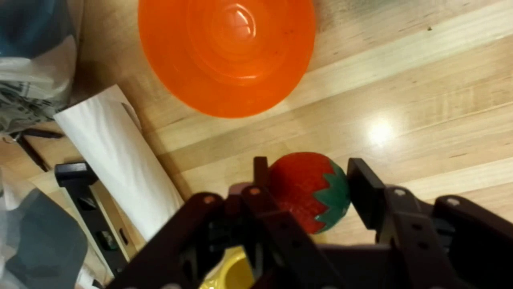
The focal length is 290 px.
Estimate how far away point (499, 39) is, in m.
0.216
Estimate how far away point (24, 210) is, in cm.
25.1
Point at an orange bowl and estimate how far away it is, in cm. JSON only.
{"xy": [229, 47], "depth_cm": 24.4}
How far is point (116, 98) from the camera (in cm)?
25.2
